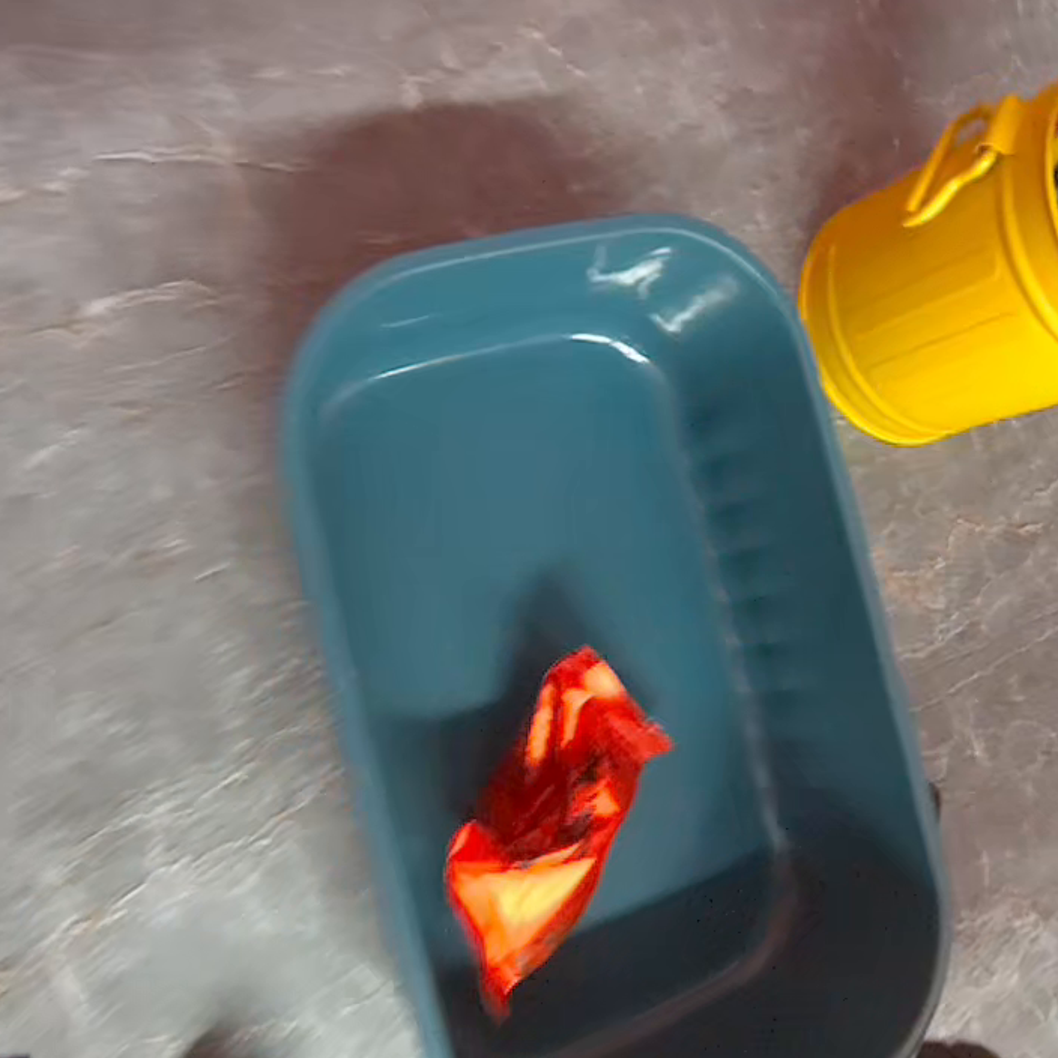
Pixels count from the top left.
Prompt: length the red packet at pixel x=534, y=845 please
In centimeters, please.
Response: about 8.2 centimeters

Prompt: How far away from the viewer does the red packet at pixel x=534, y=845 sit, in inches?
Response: about 11.5 inches

